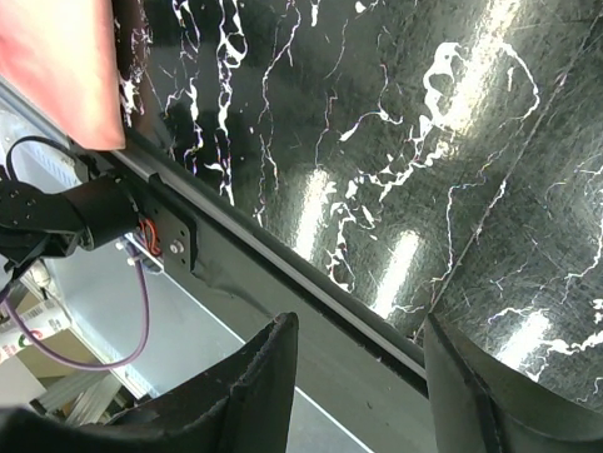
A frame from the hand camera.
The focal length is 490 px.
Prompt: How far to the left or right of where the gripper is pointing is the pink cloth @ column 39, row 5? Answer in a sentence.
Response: The TCP must translate sideways to align with the pink cloth @ column 39, row 5, by 265 millimetres left.

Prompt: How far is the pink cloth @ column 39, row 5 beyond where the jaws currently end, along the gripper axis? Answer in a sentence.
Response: Ignoring sideways offset, the pink cloth @ column 39, row 5 is ahead of the fingertips along the tool axis by 335 millimetres.

